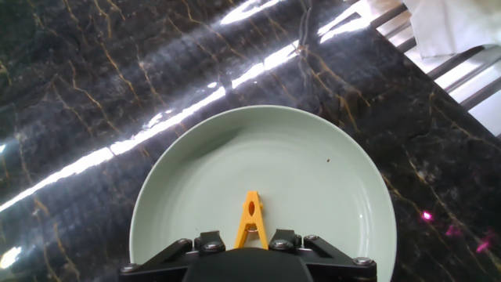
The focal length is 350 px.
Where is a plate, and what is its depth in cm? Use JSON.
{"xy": [267, 149], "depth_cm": 31.3}
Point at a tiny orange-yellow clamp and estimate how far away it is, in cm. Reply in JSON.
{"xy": [251, 222], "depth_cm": 27.9}
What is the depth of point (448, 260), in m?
0.260
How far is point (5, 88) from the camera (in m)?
0.400
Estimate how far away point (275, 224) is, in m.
0.287
